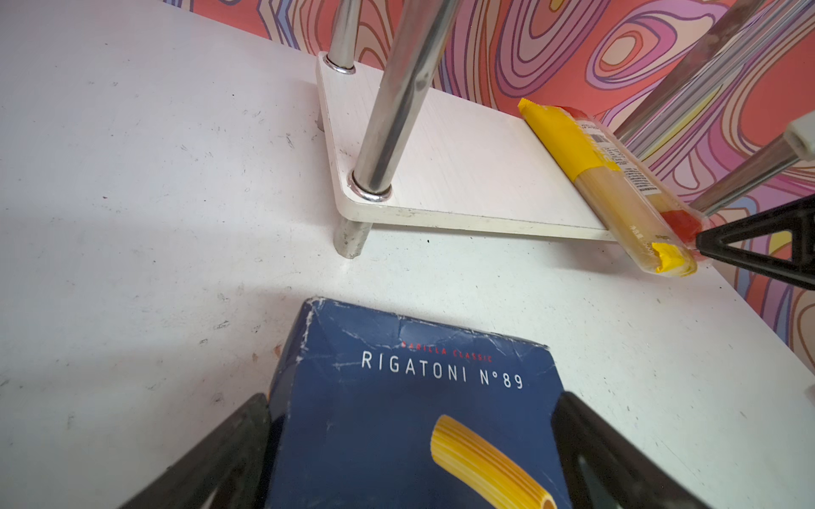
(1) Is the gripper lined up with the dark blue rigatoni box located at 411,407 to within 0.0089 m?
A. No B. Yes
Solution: A.
